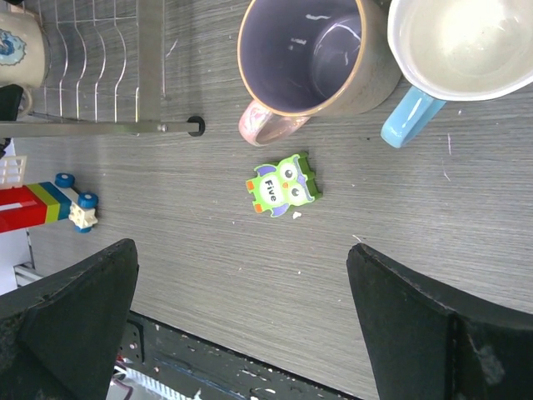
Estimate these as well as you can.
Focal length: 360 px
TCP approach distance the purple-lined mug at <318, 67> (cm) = 21.9
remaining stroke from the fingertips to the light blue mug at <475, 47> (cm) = 16.6
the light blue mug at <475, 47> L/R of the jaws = right
